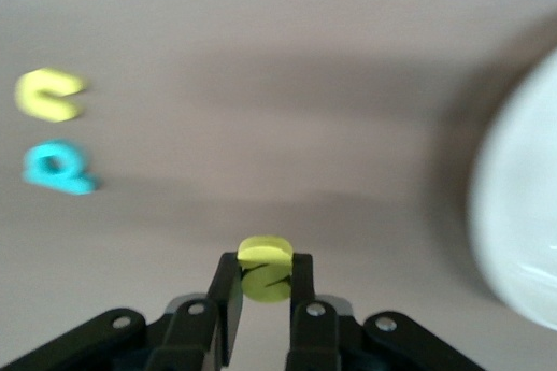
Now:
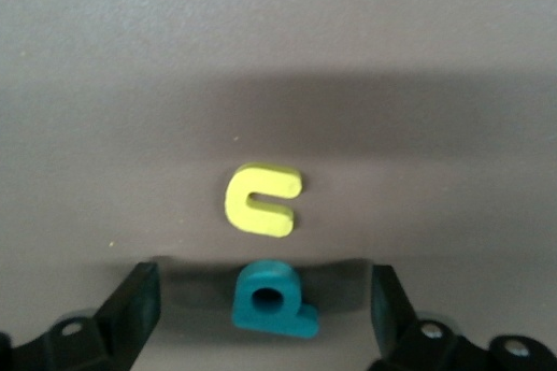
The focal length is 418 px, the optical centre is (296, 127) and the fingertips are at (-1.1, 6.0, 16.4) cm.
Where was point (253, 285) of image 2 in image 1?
[39, 153]
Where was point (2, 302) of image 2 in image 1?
out of view
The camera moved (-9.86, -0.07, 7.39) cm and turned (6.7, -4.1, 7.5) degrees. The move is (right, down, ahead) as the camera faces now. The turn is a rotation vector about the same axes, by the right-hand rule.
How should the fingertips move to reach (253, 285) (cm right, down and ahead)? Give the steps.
Match in image 1: (39, 153)
Lens distortion: small
With the camera's turn undone = (39, 153) rotated by (-6.7, 4.1, -7.5) degrees = (83, 231)
Parallax in x = 83 - 253 = -170 px
Pixels from centre = 83 - 296 = -213 px
Depth = (focal length · move right - pixels from centre · move ahead) / parallax = (418 · (-9.86) - (-213) · 7.39) / (-170) = (-4121.48 - (-1574.07)) / (-170) = -2547.41 / (-170) = 15.0 cm
Right of the camera = (x - centre x) · depth / focal length = (253 - 296) · 15.0 / 418 = -1.5 cm
Down from the camera = (y - centre y) · depth / focal length = (285 - 127) · 15.0 / 418 = 5.7 cm
Offset = (right, down, depth) - fingertips = (-1.5, 5.7, 15.0) - (-1.1, 6.0, 16.4) = (-0.4, -0.3, -1.4) cm
Would the fingertips close on that exact spot? yes
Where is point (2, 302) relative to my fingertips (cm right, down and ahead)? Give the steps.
Match in image 1: out of view, so can't triangulate
Depth ≈ 15.6 cm
Right of the camera = (x - centre x) · depth / focal length = (2 - 296) · 15.6 / 418 = -11.0 cm
Down from the camera = (y - centre y) · depth / focal length = (302 - 127) · 15.6 / 418 = 6.5 cm
Offset = (right, down, depth) - fingertips = (-11.0, 6.5, 15.6) - (-1.1, 6.0, 16.4) = (-9.9, 0.5, -0.8) cm
Would the fingertips close on that exact spot? no
